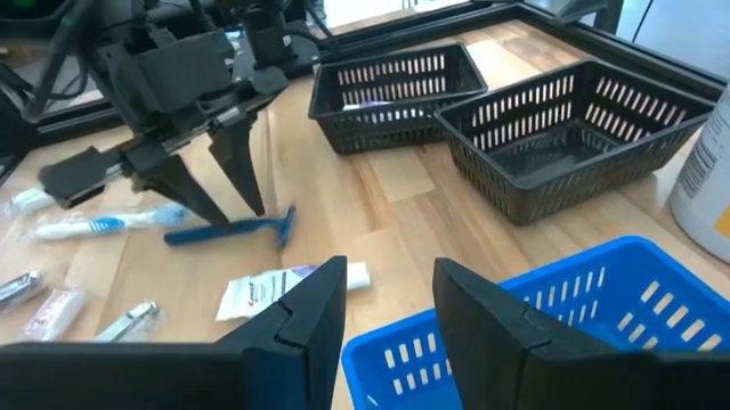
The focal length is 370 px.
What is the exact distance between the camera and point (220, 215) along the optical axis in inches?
11.03

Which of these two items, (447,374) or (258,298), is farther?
(258,298)

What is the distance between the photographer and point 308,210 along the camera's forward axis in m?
0.315

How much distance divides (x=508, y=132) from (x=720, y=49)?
2511 millimetres

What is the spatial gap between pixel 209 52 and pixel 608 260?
0.244 metres

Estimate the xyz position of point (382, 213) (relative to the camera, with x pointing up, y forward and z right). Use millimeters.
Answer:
(-5, 298, 17)

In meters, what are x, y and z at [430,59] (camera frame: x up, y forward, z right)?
(0.160, 0.399, 0.074)

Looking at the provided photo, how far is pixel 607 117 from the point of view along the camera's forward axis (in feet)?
1.018

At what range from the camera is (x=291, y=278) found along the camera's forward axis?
9.54 inches

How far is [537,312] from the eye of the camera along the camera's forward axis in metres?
0.071

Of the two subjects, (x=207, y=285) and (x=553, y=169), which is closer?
(x=207, y=285)

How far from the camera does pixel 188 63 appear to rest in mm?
216

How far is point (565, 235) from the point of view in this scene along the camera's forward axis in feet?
0.827

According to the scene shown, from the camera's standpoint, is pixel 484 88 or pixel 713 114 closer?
pixel 713 114

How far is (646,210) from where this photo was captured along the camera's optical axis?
256 mm

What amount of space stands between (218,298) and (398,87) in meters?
0.289

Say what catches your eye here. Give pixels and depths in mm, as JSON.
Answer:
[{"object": "razor", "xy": [232, 231], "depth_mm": 311}, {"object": "light-blue toothbrush", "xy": [103, 223], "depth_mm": 336}]

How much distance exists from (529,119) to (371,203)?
0.525ft
